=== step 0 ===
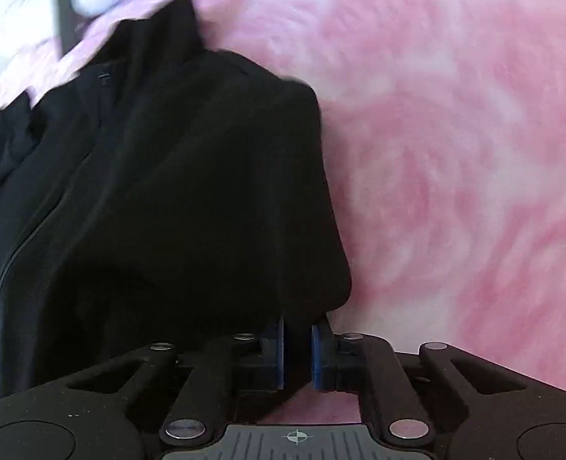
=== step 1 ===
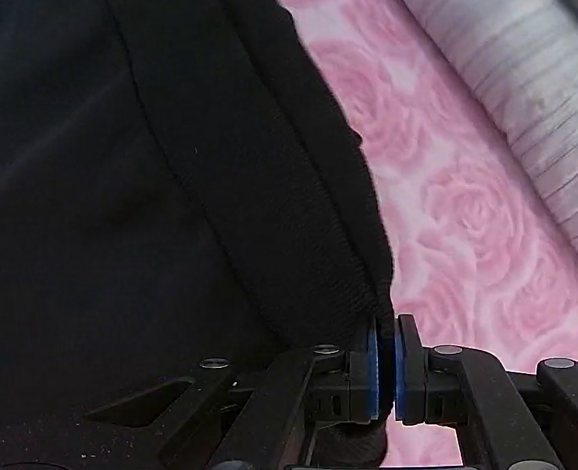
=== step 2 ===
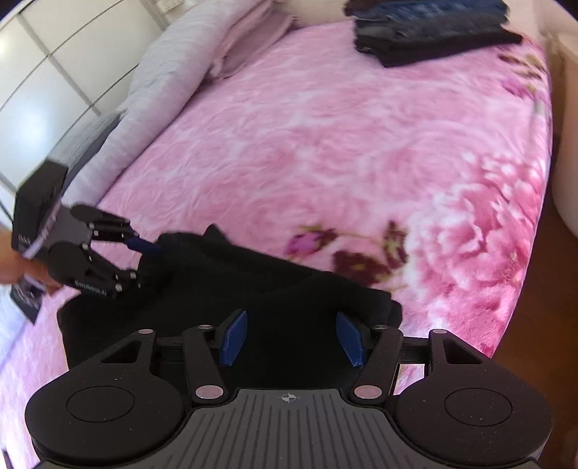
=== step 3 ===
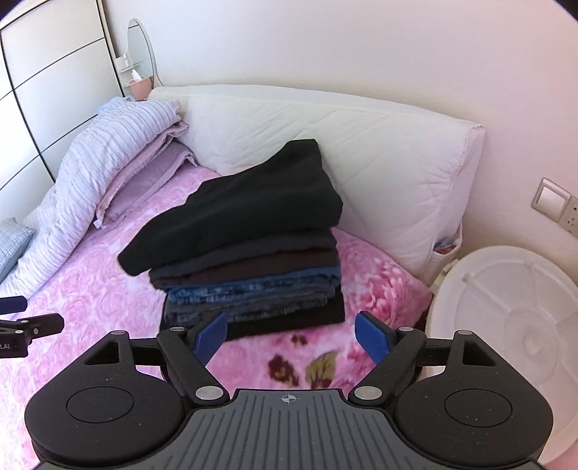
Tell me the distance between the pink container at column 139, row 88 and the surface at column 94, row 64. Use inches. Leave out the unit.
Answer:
22.5
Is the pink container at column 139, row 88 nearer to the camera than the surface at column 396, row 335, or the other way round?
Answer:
surface at column 396, row 335
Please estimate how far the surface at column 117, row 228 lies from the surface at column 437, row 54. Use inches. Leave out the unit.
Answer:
39.3
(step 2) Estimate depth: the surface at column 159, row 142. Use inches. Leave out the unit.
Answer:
24.9
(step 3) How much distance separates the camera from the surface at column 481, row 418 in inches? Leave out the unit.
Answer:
1.6
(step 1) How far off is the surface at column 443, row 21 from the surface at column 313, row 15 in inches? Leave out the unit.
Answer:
5.0
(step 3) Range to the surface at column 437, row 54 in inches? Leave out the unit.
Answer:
14.7
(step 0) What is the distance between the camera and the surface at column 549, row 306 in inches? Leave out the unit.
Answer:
5.2
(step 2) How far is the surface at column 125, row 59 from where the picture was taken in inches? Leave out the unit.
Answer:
49.1
